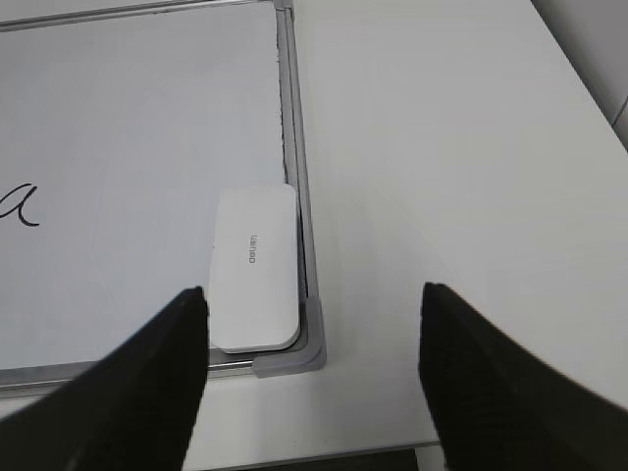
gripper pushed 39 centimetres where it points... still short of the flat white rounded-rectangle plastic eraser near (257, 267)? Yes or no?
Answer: No
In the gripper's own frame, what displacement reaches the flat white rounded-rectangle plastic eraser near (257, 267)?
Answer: Left by 3.3 centimetres, down by 9.2 centimetres and forward by 18.3 centimetres
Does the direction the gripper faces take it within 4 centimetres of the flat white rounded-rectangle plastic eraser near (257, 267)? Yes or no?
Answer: No
